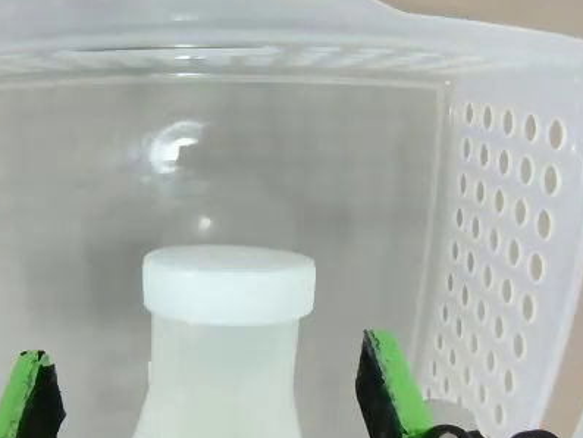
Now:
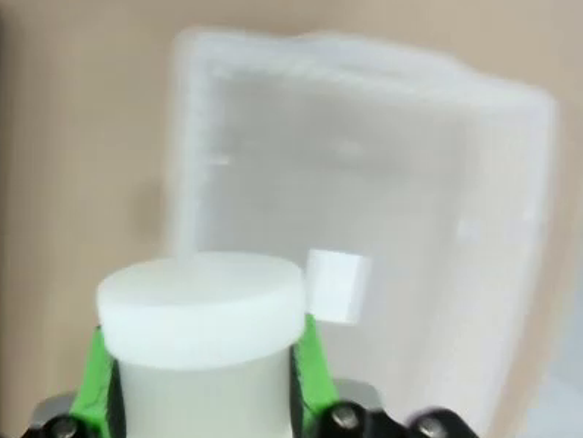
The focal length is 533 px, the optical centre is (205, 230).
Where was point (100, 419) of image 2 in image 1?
on the gripper
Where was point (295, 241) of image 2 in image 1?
[97, 326]
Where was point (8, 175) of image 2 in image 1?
out of view
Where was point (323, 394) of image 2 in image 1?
on the gripper
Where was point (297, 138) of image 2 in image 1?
[60, 153]
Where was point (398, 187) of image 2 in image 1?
[266, 209]
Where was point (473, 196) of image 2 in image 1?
[420, 203]
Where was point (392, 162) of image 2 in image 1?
[247, 165]
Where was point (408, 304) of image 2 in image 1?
[318, 400]
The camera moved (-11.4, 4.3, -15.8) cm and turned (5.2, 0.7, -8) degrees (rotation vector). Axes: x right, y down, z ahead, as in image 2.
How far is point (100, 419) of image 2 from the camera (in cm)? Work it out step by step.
In image 1: it moves with the camera, so can't triangulate
Depth by eye ~ 10.5 cm
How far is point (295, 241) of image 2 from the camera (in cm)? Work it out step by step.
In image 1: (97, 326)
Lens distortion: small
With the camera's turn undone = (97, 326) rotated by (-5.2, -0.7, 8) degrees = (72, 360)
Disparity in x = 72 - 295 = -223 px
Pixels from centre = 72 - 205 = -133 px
Depth = (focal length * move right - pixels from centre * move ahead) / disparity = (533 * (-11.4) - (-133) * (-15.8)) / (-223) = (-6076.2 - 2101.4) / (-223) = -8177.6 / (-223) = 36.7 cm
